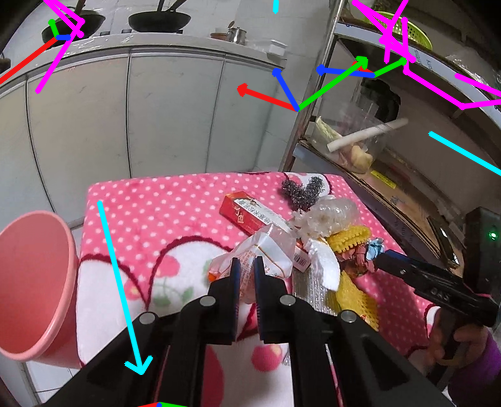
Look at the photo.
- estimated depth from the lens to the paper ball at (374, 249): 0.197 m.
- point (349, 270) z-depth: 0.212 m.
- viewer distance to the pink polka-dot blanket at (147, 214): 0.230 m.
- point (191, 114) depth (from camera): 0.750 m.
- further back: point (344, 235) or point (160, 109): Point (160, 109).
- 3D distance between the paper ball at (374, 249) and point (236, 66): 0.877 m.
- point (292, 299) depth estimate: 0.075 m.
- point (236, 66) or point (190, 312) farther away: Point (236, 66).
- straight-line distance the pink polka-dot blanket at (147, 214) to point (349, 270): 0.266 m.
